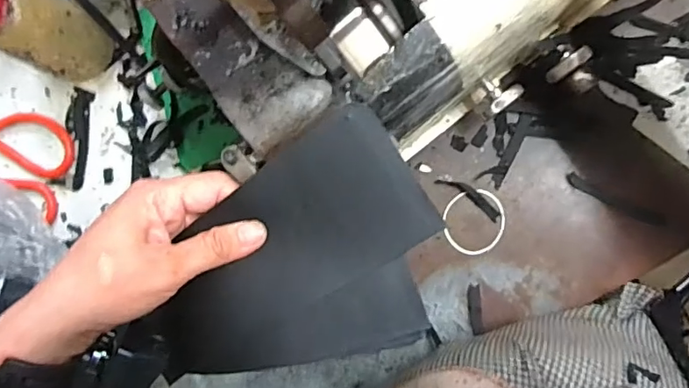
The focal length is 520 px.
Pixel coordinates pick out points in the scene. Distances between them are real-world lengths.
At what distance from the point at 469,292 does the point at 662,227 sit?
164 millimetres

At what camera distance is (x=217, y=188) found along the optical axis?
294 mm

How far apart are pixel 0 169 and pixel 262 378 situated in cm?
30.8

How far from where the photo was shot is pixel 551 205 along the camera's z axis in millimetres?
430

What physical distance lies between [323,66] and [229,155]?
86 millimetres

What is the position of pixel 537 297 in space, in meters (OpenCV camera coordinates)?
(0.160, 0.085, 0.434)

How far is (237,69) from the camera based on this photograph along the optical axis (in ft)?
1.04

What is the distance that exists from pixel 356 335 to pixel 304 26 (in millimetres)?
167

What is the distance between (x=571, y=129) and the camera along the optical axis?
1.414 feet

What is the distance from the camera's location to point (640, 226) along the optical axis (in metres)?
0.43

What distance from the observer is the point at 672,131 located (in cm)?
41.3

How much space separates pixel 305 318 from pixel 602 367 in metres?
0.19

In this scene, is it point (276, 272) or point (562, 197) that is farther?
point (562, 197)

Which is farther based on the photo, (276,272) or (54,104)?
(54,104)

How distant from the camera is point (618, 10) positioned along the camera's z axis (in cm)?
41.6

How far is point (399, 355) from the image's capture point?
17.78 inches

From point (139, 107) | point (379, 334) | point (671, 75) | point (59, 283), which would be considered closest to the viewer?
point (59, 283)

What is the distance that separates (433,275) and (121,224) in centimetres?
26.5

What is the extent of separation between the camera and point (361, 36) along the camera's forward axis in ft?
1.18

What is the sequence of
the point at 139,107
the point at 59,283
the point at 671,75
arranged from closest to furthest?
the point at 59,283 → the point at 671,75 → the point at 139,107

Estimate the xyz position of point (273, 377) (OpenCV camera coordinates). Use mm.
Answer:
(-62, 162, 460)

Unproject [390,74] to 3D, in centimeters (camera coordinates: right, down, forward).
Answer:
(2.7, -7.1, 31.1)
